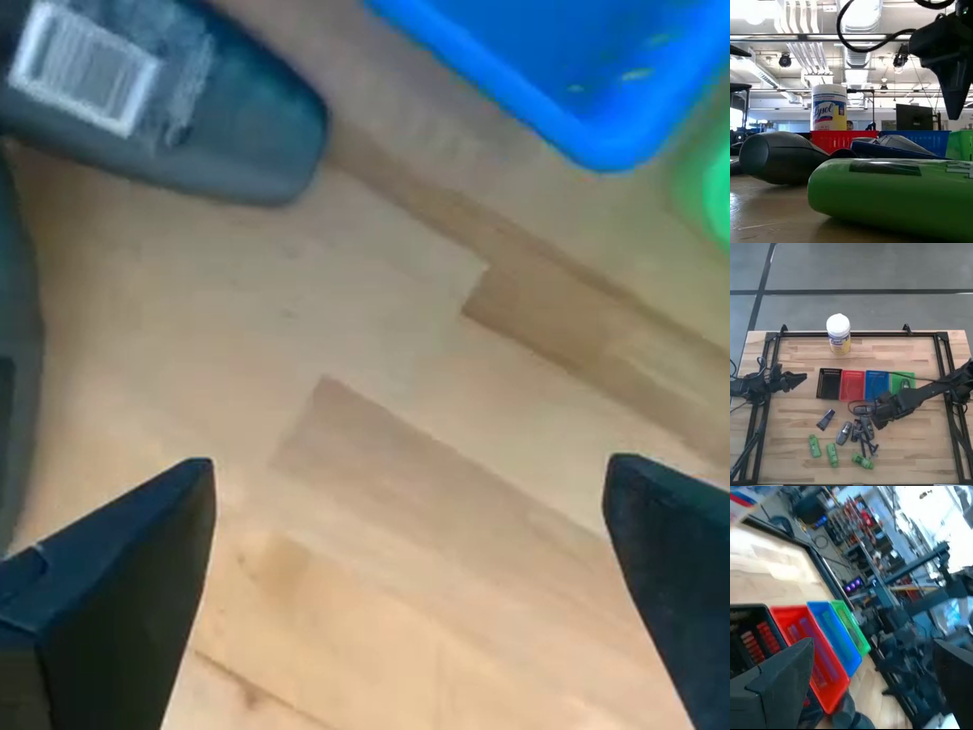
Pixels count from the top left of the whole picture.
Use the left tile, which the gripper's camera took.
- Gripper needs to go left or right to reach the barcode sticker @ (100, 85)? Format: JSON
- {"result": "left"}
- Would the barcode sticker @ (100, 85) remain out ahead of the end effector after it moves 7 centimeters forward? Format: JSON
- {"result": false}
